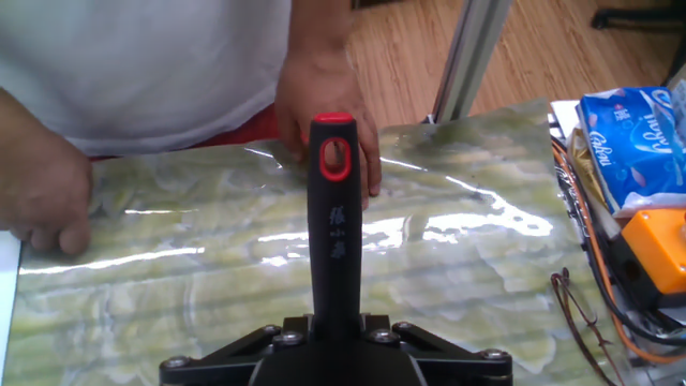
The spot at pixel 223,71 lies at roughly 543 millimetres from the camera.
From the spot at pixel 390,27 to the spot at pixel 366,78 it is 292 millimetres.
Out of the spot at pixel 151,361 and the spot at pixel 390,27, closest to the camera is the spot at pixel 151,361.
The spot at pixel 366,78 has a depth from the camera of 1827 millimetres.
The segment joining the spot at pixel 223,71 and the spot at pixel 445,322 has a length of 358 millimetres.
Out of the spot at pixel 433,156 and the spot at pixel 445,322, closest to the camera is the spot at pixel 445,322.
